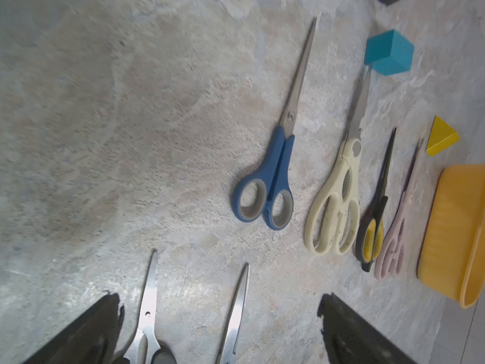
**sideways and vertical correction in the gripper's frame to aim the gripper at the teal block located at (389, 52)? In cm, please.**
16.7 cm right / 9.7 cm up

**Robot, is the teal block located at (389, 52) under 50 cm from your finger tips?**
yes

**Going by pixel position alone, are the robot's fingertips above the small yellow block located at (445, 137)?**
no

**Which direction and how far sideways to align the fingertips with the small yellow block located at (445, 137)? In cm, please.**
35.6 cm right

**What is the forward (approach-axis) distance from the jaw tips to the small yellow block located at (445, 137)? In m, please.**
0.273 m

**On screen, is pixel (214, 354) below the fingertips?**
yes

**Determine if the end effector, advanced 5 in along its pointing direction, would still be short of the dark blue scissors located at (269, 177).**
no

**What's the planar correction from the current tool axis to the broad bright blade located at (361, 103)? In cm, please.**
15.1 cm right / 5.2 cm up

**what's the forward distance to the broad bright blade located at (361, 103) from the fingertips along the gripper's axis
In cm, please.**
18.0 cm

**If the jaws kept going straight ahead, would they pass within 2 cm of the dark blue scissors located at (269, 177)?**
no

